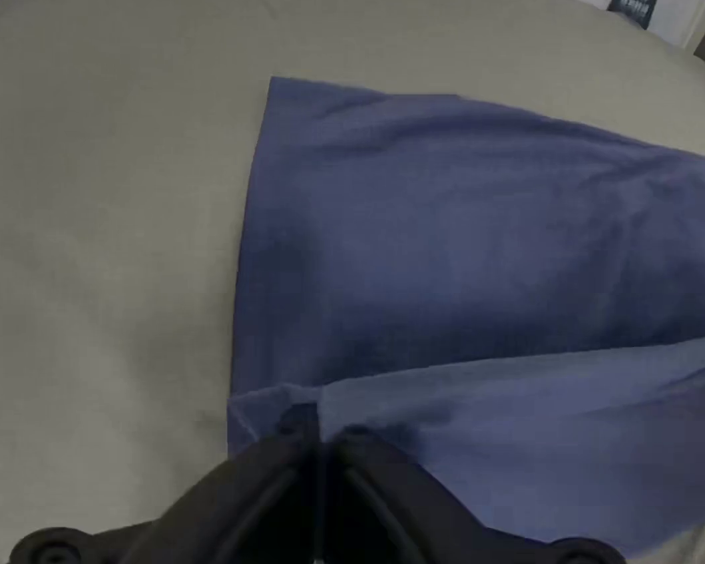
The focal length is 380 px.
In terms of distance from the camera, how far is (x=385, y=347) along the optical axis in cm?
17.2

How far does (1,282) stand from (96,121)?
0.145 m

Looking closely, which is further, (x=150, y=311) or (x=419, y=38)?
(x=419, y=38)

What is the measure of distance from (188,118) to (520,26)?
467mm

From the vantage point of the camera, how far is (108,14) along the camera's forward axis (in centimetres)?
33.4

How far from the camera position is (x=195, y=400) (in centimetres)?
15.4

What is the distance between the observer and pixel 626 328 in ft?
0.637

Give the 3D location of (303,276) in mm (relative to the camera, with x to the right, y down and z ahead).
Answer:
(-24, -3, 184)

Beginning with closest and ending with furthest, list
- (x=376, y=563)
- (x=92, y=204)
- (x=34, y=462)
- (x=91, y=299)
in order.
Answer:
(x=376, y=563) → (x=34, y=462) → (x=91, y=299) → (x=92, y=204)

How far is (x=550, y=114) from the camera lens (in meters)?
0.302

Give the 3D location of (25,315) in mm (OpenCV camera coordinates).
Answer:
(-178, 22, 155)

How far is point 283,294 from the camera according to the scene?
0.178 metres

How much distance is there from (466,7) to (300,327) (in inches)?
20.21

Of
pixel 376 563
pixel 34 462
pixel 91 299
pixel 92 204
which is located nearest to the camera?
pixel 376 563

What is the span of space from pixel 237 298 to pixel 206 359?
1.30 inches

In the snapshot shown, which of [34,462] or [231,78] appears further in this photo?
[231,78]

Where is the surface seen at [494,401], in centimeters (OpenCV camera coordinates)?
(6.0, 5.0, 14.8)

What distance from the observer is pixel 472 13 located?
0.414 metres

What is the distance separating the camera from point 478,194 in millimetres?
225

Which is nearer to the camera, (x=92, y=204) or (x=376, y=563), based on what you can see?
(x=376, y=563)

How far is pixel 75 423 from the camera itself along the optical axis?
138 mm

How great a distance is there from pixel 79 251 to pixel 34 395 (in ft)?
0.280

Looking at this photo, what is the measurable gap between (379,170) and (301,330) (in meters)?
0.111
